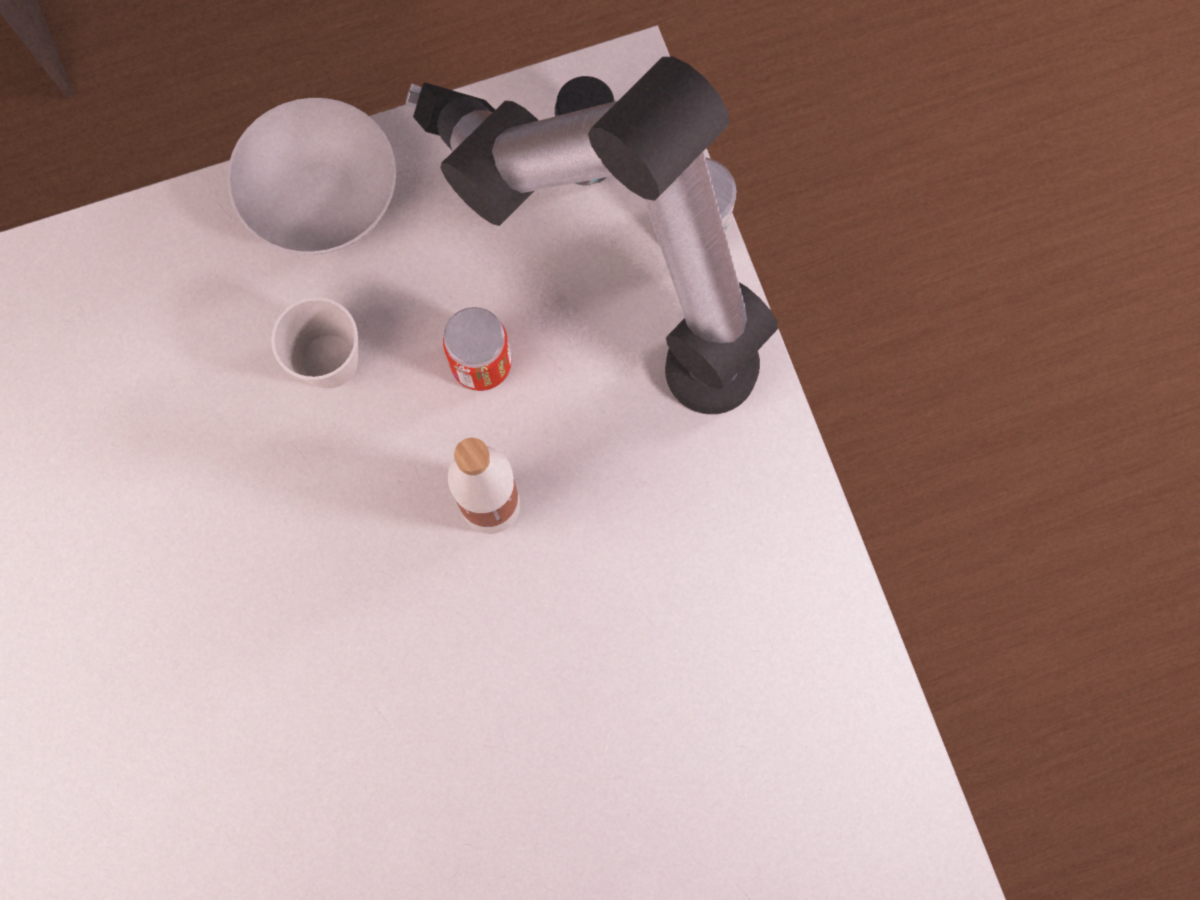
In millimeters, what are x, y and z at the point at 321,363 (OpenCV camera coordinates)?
(-291, -91, 1440)

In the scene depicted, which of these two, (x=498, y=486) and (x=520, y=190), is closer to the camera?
(x=520, y=190)

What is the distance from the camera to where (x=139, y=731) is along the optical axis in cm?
135.7

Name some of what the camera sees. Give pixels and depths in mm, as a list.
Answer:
- bottle (483, 486): 1239 mm
- cup (317, 342): 1445 mm

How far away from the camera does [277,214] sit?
147.4 centimetres

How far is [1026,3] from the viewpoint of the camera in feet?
7.972

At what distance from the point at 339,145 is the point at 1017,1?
4.799 feet

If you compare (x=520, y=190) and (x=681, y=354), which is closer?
(x=520, y=190)

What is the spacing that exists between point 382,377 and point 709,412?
13.52 inches

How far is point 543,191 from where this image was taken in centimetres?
149.0

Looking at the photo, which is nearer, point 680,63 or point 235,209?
point 680,63

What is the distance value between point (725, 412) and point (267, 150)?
56.5cm

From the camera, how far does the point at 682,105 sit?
1016 millimetres

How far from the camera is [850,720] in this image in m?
1.363

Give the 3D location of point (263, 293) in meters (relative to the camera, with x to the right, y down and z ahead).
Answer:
(-0.357, -0.166, 1.462)

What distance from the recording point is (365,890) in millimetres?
1324

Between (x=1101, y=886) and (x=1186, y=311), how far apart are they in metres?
0.944

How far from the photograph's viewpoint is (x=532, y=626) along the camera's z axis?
1383 millimetres
